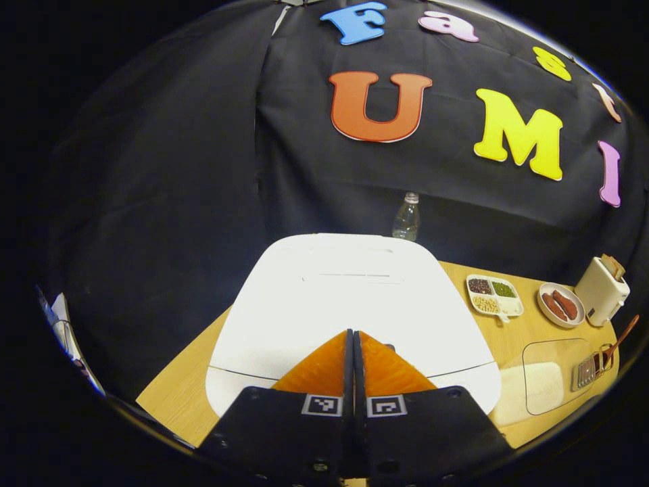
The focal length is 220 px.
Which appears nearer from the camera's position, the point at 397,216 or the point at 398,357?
the point at 398,357

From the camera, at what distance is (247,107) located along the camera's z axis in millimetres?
531

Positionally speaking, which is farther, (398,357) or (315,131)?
(315,131)

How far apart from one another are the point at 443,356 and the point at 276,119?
76.3 cm

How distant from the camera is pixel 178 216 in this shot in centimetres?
53.0

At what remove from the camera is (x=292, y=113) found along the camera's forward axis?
1.855ft

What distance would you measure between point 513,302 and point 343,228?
55.1 centimetres

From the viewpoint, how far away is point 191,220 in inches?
22.42

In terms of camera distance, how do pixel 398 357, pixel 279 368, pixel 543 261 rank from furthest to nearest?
pixel 543 261, pixel 279 368, pixel 398 357

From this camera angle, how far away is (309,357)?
0.113 m

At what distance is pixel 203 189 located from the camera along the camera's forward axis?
0.561 m

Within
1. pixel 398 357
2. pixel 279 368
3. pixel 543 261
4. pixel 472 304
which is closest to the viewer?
pixel 398 357

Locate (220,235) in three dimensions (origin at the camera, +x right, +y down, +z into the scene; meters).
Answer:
(-0.348, -0.030, 0.660)

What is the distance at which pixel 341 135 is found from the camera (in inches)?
22.21

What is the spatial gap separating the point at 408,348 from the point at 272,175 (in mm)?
702

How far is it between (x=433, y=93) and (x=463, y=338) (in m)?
0.668

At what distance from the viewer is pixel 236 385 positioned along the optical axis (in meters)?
0.111

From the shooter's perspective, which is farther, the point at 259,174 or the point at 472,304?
the point at 259,174

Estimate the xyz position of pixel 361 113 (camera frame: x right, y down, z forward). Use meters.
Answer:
(0.089, -0.431, 0.519)

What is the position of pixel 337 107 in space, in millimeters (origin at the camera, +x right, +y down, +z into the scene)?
(19, -467, 531)

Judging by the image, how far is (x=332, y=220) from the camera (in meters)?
0.692

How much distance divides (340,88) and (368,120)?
162mm

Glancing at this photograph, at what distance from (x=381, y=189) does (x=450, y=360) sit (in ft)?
1.806
